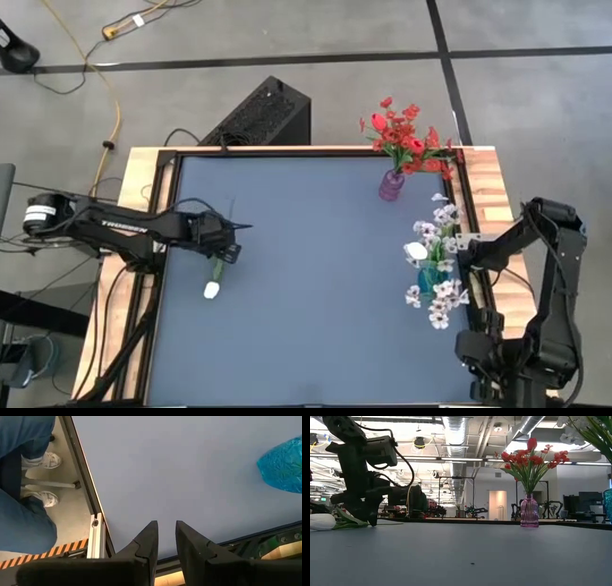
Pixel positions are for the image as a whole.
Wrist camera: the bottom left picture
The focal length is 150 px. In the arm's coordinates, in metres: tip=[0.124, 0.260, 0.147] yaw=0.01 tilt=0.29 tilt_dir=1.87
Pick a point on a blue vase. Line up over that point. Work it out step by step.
Blue vase: pixel (283, 463)
Going straight down, the gripper lands at: (166, 505)
Offset right in the image ≈ 0.150 m
Offset up in the image ≈ 0.061 m
Image right, in the arm's axes = (cos(yaw), sin(yaw)) = (cos(0.01), sin(0.01)) = (1.000, 0.010)
Image up, in the arm's axes = (-sin(yaw), cos(yaw)) = (-0.010, 1.000)
Move = offset right × image right + offset up × image up = 0.150 × (1.000, 0.010) + 0.061 × (-0.010, 1.000) = (0.149, 0.062) m
Goal = tip + move = (0.124, 0.260) + (0.149, 0.062) = (0.273, 0.322) m
Length of the move = √(0.149² + 0.062²) = 0.161 m
Already lined up (within 0.02 m)? 0.161 ≥ 0.02, so no
